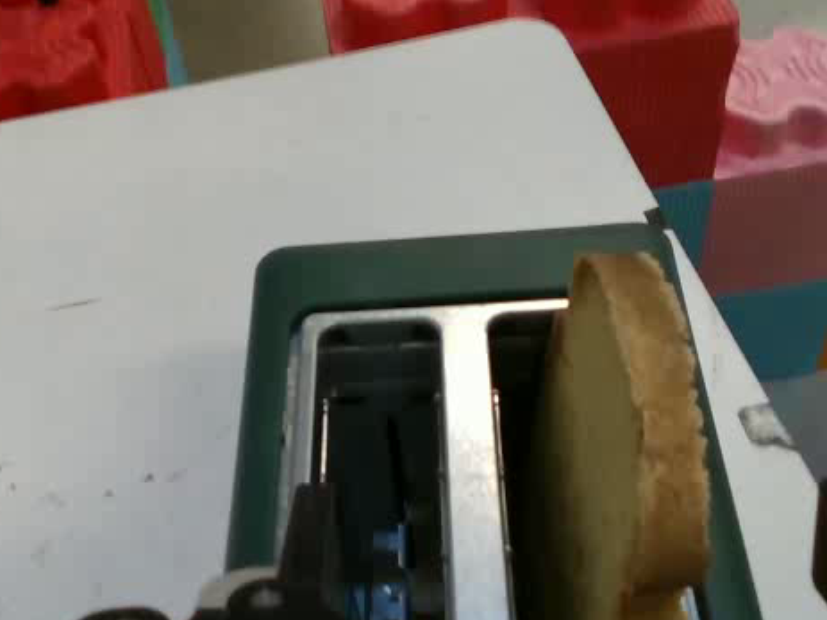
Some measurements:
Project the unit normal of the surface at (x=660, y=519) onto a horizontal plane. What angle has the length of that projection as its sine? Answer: 45°
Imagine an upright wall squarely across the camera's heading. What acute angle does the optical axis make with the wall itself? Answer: 42°
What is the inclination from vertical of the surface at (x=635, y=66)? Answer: 2°
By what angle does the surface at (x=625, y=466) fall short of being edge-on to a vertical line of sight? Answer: 11°
